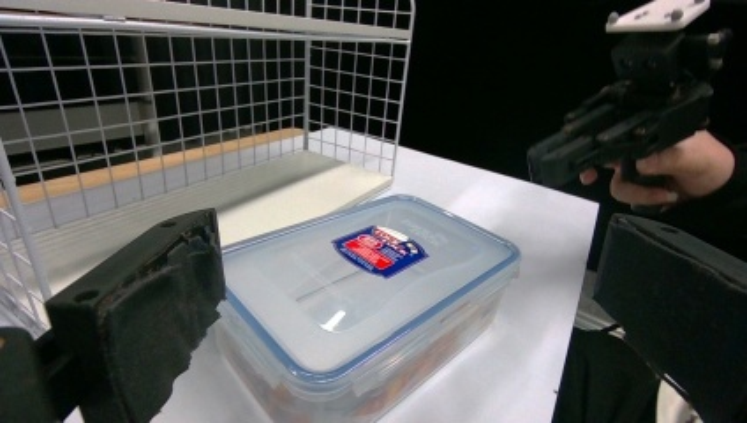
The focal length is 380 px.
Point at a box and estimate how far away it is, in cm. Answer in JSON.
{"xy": [367, 286], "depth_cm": 21.5}
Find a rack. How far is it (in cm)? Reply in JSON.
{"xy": [240, 150], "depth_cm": 57.5}
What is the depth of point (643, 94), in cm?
28.5
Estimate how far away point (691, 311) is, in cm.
6.7
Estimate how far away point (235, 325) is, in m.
0.192
